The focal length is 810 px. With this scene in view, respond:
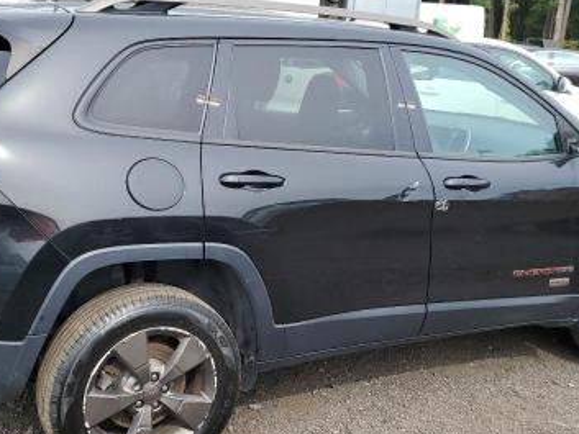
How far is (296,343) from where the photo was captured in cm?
329

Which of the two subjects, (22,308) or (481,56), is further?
(481,56)

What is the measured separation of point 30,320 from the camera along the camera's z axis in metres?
2.74

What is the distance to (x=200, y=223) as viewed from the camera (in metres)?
2.92

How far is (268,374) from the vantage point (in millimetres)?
4017

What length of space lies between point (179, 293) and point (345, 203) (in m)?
0.76

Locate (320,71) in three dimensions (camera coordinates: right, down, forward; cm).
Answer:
(13, -61, 340)

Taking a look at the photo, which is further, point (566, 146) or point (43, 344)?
point (566, 146)

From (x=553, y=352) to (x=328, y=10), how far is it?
2.26 m

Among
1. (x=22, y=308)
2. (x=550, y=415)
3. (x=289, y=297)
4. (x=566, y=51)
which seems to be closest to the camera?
(x=22, y=308)

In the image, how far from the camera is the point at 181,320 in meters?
2.92

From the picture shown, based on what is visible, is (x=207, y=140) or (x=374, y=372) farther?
(x=374, y=372)

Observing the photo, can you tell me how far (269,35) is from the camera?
10.7 feet

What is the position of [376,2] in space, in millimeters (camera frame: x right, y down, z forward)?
(1674, -4148, 15819)

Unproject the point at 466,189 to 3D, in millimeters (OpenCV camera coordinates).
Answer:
(770, -120, 3546)

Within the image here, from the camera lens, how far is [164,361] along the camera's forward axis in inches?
117

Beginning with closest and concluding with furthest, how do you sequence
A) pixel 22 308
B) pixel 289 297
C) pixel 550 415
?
1. pixel 22 308
2. pixel 289 297
3. pixel 550 415

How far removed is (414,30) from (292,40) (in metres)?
0.80

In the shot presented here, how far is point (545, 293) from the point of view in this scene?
394 cm

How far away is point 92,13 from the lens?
2966mm

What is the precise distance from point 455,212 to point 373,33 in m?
0.85

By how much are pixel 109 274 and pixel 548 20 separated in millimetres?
63618

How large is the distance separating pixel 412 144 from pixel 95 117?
4.50 ft
